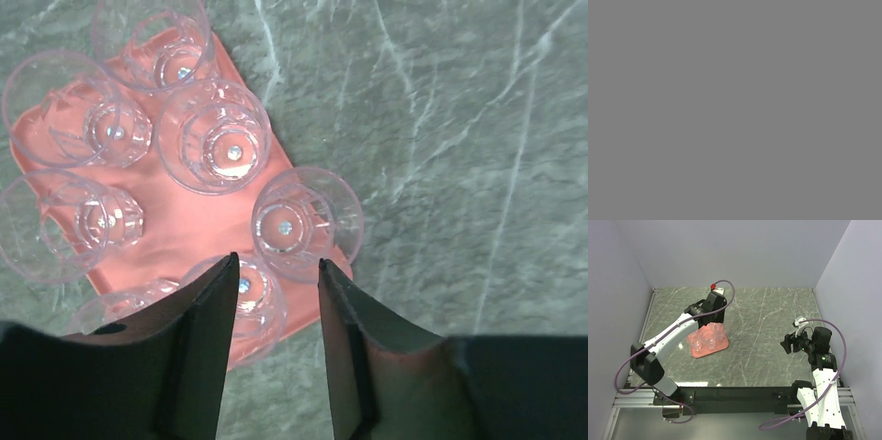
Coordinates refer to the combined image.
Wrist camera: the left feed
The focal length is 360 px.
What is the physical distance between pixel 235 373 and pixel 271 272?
0.109 m

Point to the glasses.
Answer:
(213,137)

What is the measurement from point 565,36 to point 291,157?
29.2 centimetres

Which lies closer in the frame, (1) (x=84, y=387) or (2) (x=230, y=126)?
(1) (x=84, y=387)

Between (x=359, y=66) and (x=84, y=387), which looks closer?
(x=84, y=387)

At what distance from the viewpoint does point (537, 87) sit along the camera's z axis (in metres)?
0.349

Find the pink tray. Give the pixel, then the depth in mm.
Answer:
[184,233], 349 mm

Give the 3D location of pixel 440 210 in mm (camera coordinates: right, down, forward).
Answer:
(146, -12, 353)

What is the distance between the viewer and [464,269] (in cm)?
35.7

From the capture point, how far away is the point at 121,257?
0.349 meters

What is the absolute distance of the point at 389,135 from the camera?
1.145 feet

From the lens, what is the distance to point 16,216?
346 millimetres

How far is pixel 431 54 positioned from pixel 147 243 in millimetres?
331

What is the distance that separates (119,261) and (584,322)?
0.470 meters

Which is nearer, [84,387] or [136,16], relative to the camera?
[84,387]

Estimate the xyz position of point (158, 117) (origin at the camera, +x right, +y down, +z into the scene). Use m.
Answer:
(-0.127, -0.100, 0.340)

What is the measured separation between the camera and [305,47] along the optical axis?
344mm

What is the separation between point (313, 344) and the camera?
35.8 cm

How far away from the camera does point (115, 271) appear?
13.75 inches
